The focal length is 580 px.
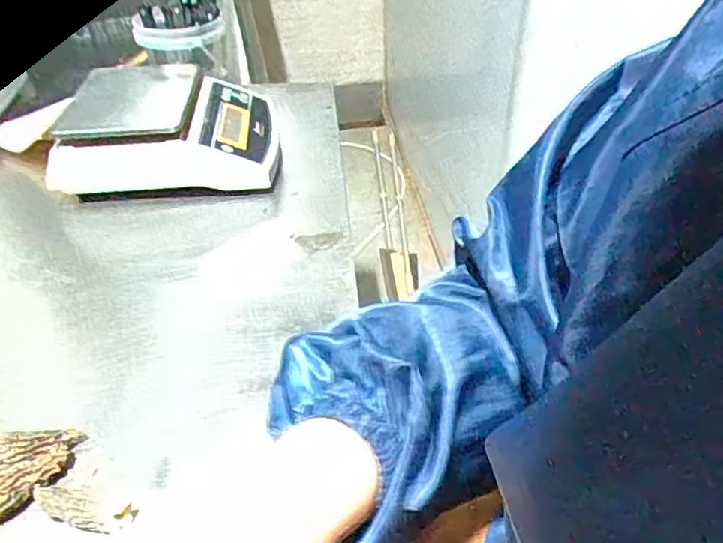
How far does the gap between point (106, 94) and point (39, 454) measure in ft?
1.676

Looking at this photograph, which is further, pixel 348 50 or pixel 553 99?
pixel 348 50

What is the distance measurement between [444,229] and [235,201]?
1.156 metres

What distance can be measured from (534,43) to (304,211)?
43.3cm

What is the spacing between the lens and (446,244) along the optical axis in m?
1.696

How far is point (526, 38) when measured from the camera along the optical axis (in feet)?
2.669

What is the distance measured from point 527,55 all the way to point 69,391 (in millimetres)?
734

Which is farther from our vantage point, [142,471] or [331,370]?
[142,471]

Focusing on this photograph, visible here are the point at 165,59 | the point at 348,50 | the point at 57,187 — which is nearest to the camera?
the point at 57,187

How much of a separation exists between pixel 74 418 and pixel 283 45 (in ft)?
6.295

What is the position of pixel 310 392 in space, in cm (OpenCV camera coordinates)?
(-2.7, 6.4, 30.7)

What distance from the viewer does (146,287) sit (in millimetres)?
582

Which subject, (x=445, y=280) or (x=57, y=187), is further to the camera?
(x=57, y=187)

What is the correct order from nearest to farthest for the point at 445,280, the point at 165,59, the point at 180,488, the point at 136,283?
the point at 445,280, the point at 180,488, the point at 136,283, the point at 165,59

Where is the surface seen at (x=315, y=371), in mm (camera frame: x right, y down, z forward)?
(-24, 52, 305)

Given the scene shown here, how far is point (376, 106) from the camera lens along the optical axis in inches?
87.17

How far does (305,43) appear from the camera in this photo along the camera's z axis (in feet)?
6.872

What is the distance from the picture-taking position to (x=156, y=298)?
0.567 meters

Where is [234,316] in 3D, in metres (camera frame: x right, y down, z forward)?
(-0.116, 0.041, 0.532)

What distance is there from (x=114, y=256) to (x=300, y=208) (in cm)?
20.6

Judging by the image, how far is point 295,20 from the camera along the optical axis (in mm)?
1976

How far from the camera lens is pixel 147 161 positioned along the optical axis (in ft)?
2.126

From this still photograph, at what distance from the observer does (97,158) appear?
642mm
